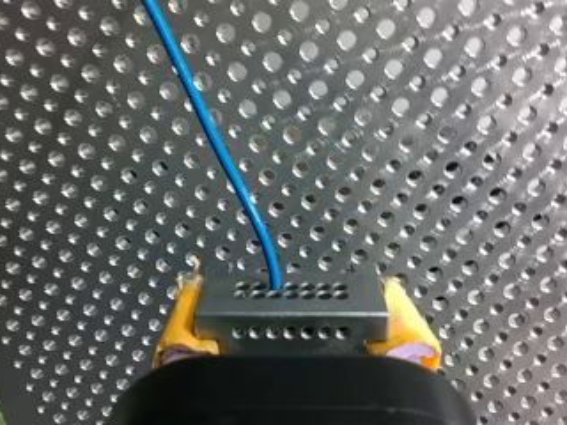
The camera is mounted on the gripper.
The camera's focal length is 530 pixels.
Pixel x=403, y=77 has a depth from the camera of 11.0 in.
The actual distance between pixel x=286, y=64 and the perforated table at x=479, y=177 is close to 4.8 in.
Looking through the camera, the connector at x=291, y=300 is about 4.4 in away.
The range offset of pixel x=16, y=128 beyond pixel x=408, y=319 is 7.9 in.
